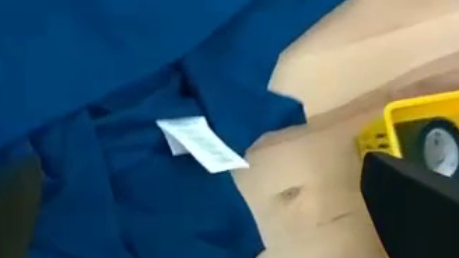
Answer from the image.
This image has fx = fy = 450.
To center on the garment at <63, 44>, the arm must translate left.
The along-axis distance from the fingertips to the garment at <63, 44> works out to 13.7 cm.
